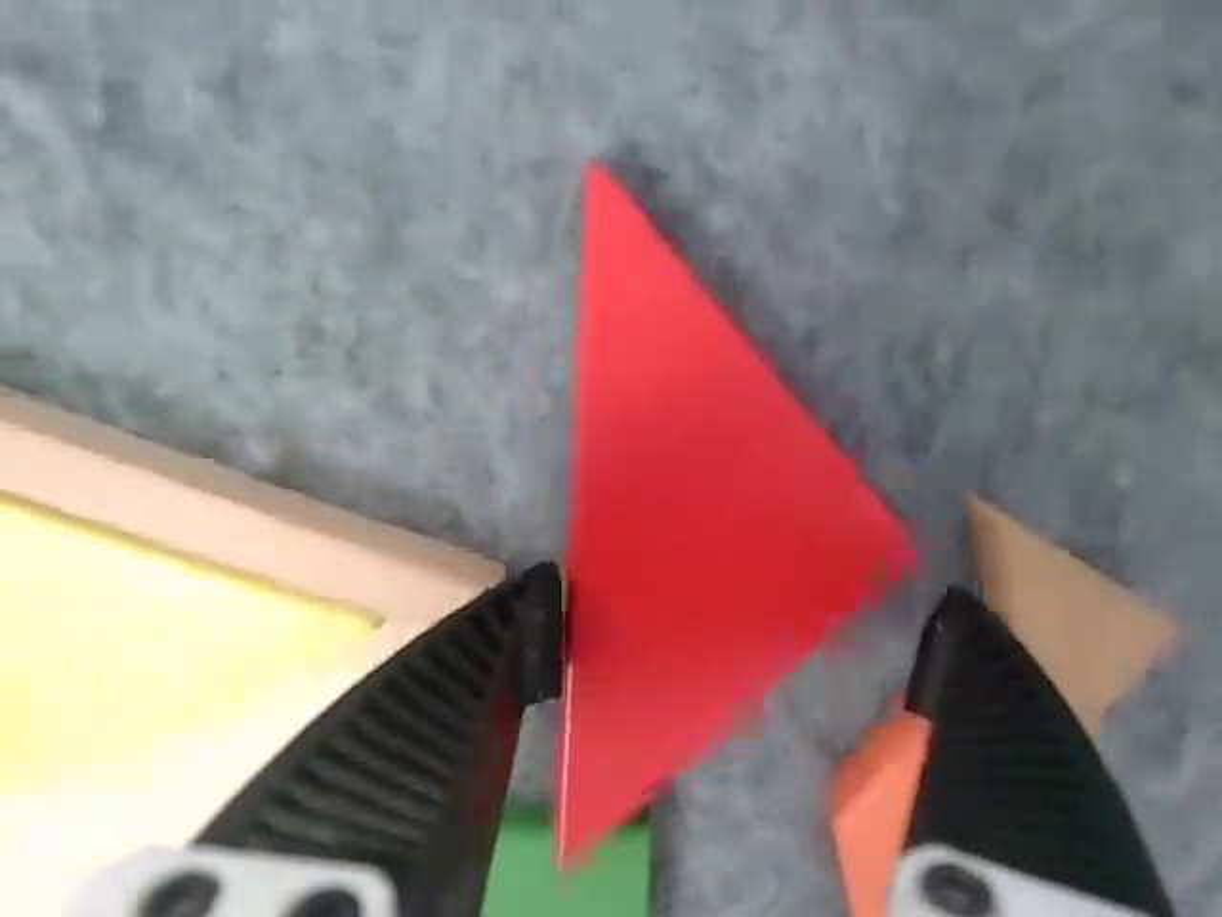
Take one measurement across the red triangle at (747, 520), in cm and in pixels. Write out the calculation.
Physical span ≈ 4.5 cm
Edges: (569, 515), (903, 526)
Span in the image = sqrt((903 - 569)^2 + (526 - 515)^2) = 334 px
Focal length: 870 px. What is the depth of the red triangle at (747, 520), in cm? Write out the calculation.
Depth = focal length * physical span / span in the image = 870 * 4.5 / 334 = 11.7 cm
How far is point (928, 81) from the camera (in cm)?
11.0
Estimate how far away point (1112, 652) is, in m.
0.123
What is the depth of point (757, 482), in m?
0.115
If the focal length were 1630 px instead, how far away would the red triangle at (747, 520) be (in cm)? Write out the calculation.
Depth = focal length * physical span / span in the image = 1630 * 4.5 / 334 = 22.0 cm
